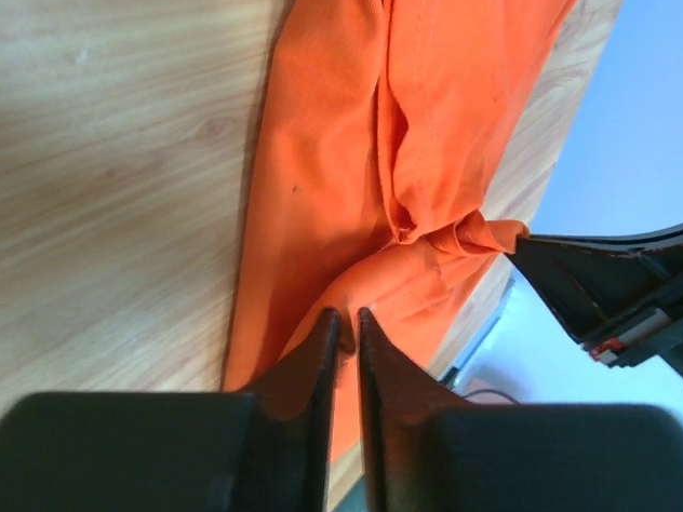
**How much more remote from the camera is point column 344, row 261 than point column 248, row 280?**
37 mm

**How far is point column 239, row 331 from where the picture was taken?**
157 mm

**Find the distance between point column 239, row 331 and point column 95, row 261.**
62 mm

**Give me the range from the camera to point column 95, row 261.**
106 mm

**quick q: point column 321, row 203 under 100 mm from the cam? Write 1 for yes and 0 for no.**
0

**So how far away from us is point column 559, row 90 in this picture?**
371 mm

**How far does point column 416, row 221 lie from the point of view of this shot?**
184 mm

**Quick check: how far is point column 248, row 280 from point column 344, row 261?**
51 mm

